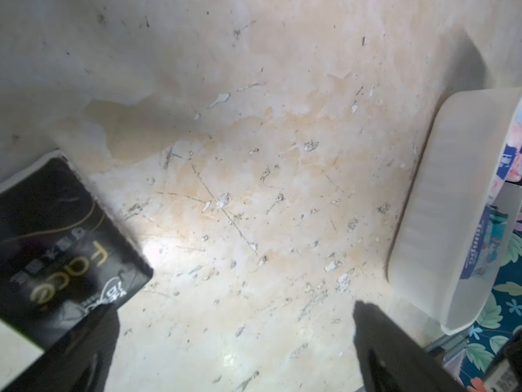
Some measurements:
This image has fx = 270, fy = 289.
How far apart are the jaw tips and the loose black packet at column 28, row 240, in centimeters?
7.6 cm from the fingertips.

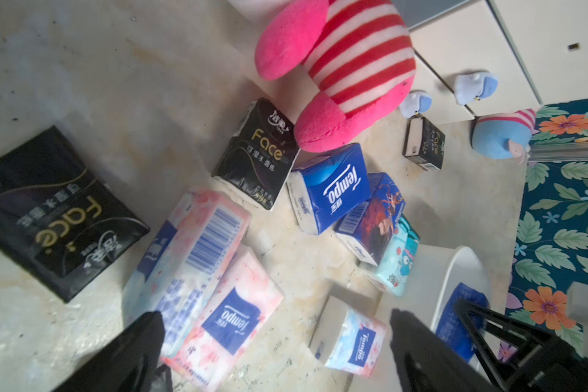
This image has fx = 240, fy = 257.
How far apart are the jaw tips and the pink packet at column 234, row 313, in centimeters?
7.1 cm from the fingertips.

